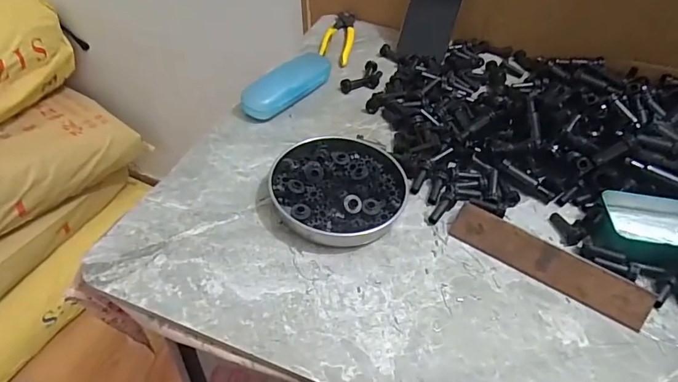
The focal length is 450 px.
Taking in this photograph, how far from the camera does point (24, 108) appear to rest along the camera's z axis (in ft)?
3.448

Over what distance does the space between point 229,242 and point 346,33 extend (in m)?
0.465

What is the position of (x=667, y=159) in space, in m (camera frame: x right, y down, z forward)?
(0.357, -0.034, 0.488)

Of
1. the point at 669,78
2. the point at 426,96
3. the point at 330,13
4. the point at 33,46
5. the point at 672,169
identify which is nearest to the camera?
the point at 672,169

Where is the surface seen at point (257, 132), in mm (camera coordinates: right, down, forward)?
(-101, -72, 560)

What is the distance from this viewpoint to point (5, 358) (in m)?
1.026

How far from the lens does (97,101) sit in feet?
3.975

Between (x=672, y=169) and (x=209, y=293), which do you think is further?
(x=672, y=169)

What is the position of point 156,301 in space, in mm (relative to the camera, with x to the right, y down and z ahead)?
(-155, 94, 382)

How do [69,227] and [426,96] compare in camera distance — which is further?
[69,227]

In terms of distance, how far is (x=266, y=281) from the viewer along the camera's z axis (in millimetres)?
405

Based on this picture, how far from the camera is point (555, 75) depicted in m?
0.663

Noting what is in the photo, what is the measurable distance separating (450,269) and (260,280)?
17.9 centimetres

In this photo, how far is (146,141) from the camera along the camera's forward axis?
1.249 m

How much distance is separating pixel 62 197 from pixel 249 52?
0.561 meters

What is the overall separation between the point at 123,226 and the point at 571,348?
0.419 meters

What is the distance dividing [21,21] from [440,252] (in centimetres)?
107.8

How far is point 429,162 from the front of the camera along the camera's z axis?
20.26 inches

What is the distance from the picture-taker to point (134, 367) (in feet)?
3.574

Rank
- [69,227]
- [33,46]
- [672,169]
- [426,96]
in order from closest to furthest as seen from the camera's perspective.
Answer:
[672,169] → [426,96] → [33,46] → [69,227]

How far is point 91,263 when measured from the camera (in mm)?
404

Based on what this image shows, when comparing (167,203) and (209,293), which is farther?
(167,203)

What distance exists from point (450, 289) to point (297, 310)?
0.461 ft
